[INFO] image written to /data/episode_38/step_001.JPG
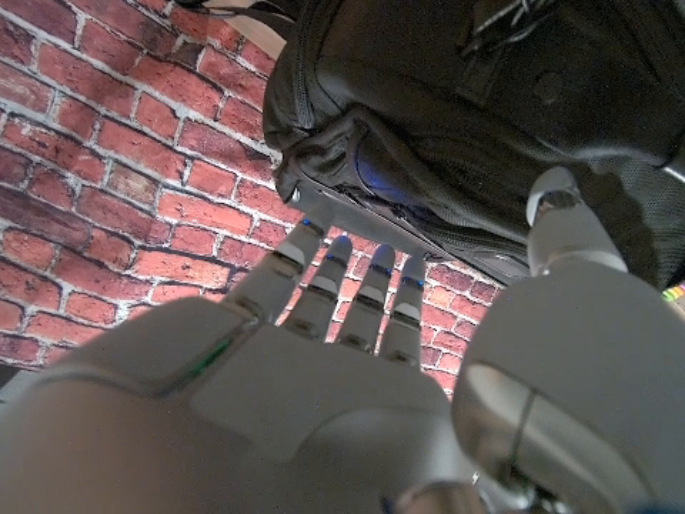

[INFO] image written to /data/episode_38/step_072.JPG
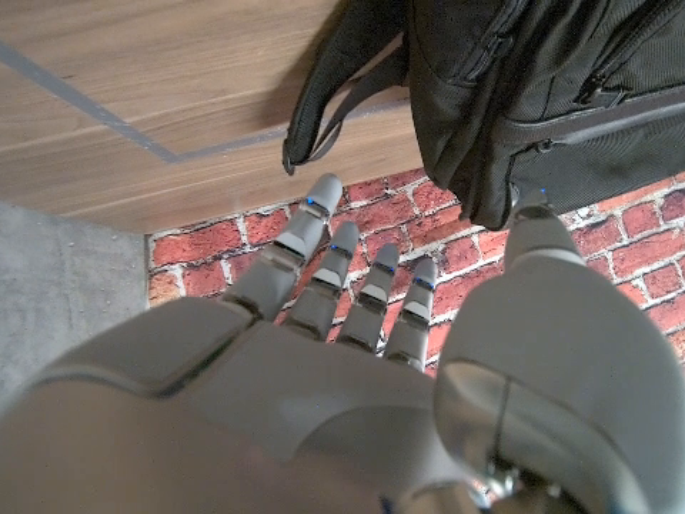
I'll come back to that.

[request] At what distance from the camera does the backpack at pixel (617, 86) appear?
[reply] 17.3 cm
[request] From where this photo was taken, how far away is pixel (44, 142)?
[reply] 38.6 cm
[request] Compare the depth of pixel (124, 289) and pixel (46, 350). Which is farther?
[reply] pixel (124, 289)
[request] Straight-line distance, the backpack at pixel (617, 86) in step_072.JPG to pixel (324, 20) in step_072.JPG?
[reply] 23.4 cm
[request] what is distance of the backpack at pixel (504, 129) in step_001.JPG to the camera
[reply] 12.9 cm
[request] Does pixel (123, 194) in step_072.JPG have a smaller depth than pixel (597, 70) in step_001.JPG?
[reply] no
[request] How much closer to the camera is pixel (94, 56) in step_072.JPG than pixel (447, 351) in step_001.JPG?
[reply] 80.9 cm
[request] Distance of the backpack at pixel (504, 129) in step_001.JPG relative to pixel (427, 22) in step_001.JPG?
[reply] 6.1 cm
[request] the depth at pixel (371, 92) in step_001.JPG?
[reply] 17.3 cm
